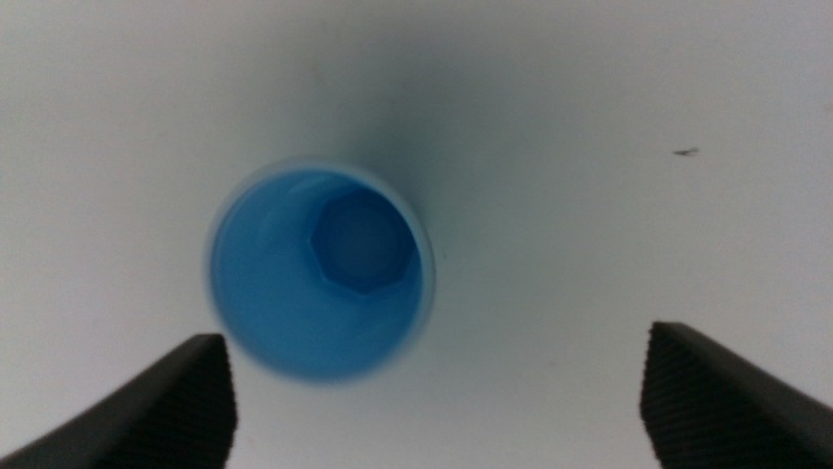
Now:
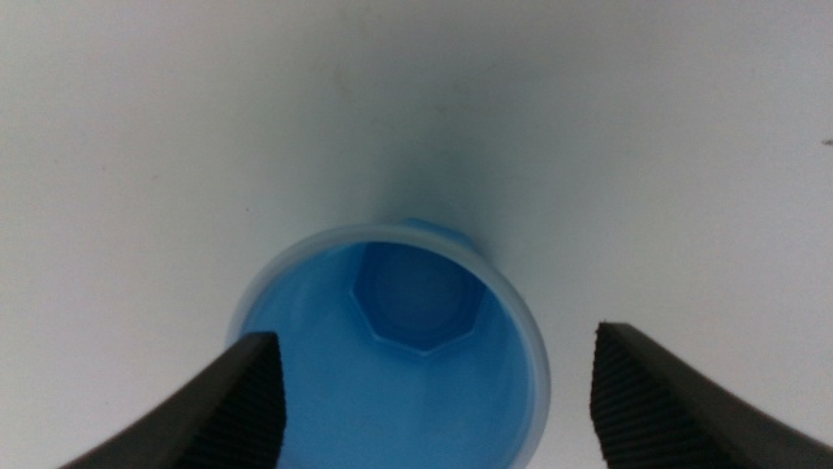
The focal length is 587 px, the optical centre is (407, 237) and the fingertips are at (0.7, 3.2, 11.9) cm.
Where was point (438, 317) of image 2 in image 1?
[376, 267]
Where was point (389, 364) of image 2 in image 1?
[333, 299]
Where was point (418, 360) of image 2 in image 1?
[355, 300]
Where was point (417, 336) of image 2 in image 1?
[357, 282]
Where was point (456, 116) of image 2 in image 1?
[403, 108]
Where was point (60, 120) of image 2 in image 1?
[89, 85]
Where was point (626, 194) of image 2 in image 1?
[526, 181]
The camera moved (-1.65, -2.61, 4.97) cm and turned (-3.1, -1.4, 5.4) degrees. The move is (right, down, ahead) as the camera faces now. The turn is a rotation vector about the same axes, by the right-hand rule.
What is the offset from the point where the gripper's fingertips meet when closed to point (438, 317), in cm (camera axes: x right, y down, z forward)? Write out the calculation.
In image 1: (376, 267)
Lens distortion: small
With the camera's turn undone = (376, 267) rotated by (3.1, 1.4, -5.4) degrees = (392, 237)
Parallax in y = 237 - 317 = -80 px
Pixels from centre = 237 - 237 = 0 px
Depth = (focal length * move down - pixels from centre * move ahead) / parallax = (587 * (-2.61) - 0 * 4.97) / (-80) = (-1532.07 - 0) / (-80) = -1532.07 / (-80) = 19.2 cm
Right of the camera = (x - centre x) * depth / focal length = (438 - 407) * 19.2 / 587 = 1.0 cm
Down from the camera = (y - centre y) * depth / focal length = (317 - 237) * 19.2 / 587 = 2.6 cm
From the fingertips = (right, down, depth) - fingertips = (1.0, 2.6, 19.2) - (0.7, 3.2, 11.9) = (0.3, -0.6, 7.3) cm
Is that point where the fingertips would close? no
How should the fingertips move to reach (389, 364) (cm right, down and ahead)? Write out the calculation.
In image 1: (333, 299)
Lens distortion: small
With the camera's turn undone = (333, 299) rotated by (3.1, 1.4, -5.4) degrees = (352, 273)
Parallax in y = 273 - 364 = -91 px
Pixels from centre = 273 - 237 = 36 px
Depth = (focal length * move down - pixels from centre * move ahead) / parallax = (587 * (-2.61) - 36 * 4.97) / (-91) = (-1532.07 - 178.92) / (-91) = -1710.99 / (-91) = 18.8 cm
Right of the camera = (x - centre x) * depth / focal length = (389 - 407) * 18.8 / 587 = -0.6 cm
Down from the camera = (y - centre y) * depth / focal length = (364 - 237) * 18.8 / 587 = 4.1 cm
From the fingertips = (right, down, depth) - fingertips = (-0.6, 4.1, 18.8) - (0.7, 3.2, 11.9) = (-1.3, 0.9, 6.9) cm
Is that point where the fingertips would close? no
